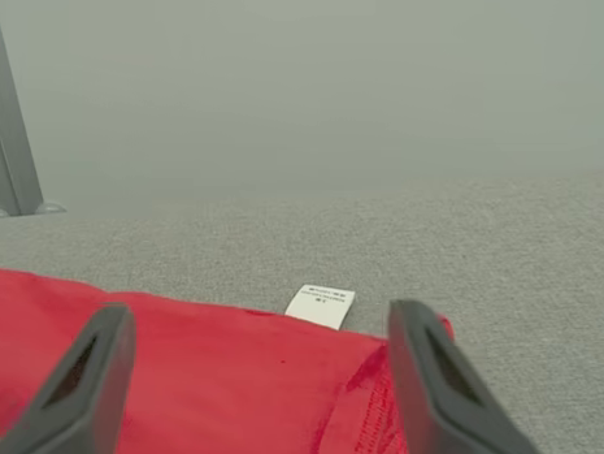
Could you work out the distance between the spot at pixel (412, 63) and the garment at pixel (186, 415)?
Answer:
The distance is about 57.5 cm.
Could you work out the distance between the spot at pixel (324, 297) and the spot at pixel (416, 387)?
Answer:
The distance is about 21.8 cm.
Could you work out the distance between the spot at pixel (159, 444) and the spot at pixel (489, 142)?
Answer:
The distance is about 64.8 cm.
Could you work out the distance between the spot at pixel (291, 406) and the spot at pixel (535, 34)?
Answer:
The distance is about 61.0 cm.
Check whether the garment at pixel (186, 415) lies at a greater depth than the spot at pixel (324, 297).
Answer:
No
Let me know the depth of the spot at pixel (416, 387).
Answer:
That's 9.1 cm.
